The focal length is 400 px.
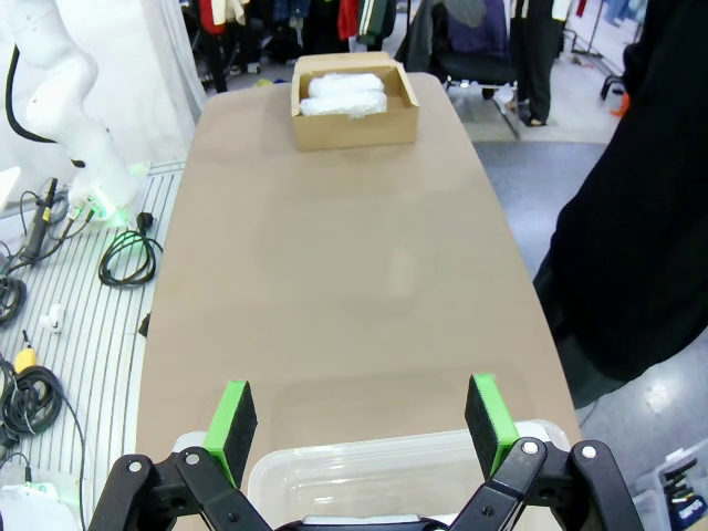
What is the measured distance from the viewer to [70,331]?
709mm

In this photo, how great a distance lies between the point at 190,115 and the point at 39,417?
1909mm

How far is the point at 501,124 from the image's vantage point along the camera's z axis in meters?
2.326

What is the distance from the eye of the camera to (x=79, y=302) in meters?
0.750

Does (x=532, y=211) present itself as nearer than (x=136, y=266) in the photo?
No

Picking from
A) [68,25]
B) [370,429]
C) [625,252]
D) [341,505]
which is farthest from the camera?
[68,25]

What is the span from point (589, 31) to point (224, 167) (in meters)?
4.489

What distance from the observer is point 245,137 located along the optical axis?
817mm

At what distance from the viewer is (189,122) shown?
201.9cm

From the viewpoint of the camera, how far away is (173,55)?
5.649ft

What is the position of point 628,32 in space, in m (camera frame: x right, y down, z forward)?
(3.506, -3.092, 3.614)

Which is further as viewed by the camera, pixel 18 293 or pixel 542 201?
pixel 542 201

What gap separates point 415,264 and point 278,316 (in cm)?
22.0

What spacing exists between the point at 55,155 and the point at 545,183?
2.665 m

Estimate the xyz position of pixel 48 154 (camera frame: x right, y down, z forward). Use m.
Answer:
(-1.615, -0.633, 1.624)

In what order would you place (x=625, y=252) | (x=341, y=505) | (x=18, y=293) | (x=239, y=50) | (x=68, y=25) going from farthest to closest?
(x=239, y=50)
(x=68, y=25)
(x=18, y=293)
(x=625, y=252)
(x=341, y=505)

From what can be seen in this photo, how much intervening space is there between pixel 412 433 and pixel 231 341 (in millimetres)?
277

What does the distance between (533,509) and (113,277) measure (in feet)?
2.923

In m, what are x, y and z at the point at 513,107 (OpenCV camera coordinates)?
(1.083, -1.133, 2.444)

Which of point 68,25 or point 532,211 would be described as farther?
point 532,211

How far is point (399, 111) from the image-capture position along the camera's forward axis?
0.715 m

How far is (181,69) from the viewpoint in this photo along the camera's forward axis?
185.7 cm

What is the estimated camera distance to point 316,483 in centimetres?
43.7
